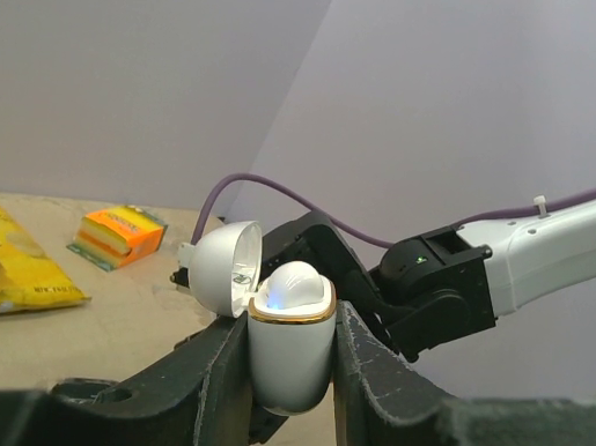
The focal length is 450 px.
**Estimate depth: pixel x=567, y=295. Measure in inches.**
26.3 inches.

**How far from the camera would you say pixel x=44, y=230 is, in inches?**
24.3 inches.

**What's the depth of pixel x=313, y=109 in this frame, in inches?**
37.0 inches.

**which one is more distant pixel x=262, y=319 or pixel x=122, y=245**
Pixel x=122, y=245.

